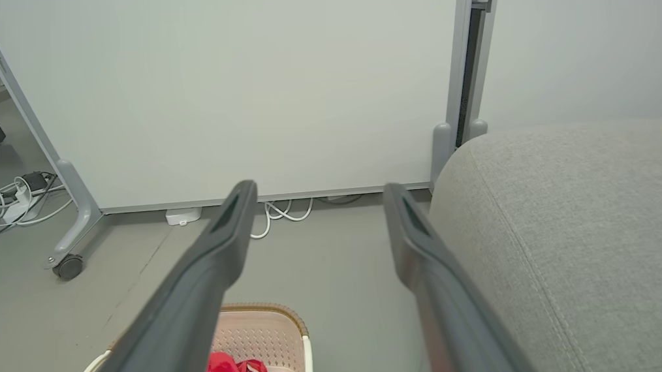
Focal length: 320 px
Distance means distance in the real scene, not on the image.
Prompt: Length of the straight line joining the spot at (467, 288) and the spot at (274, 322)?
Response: Around 46 centimetres

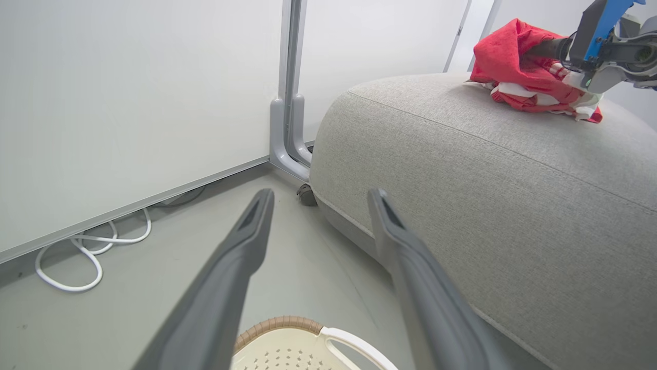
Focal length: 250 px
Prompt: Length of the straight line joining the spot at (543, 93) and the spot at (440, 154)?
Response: Around 15 centimetres

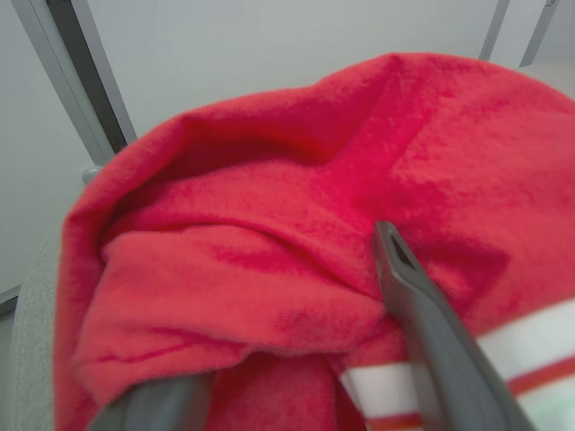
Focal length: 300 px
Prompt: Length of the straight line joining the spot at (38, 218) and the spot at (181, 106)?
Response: Around 28 centimetres

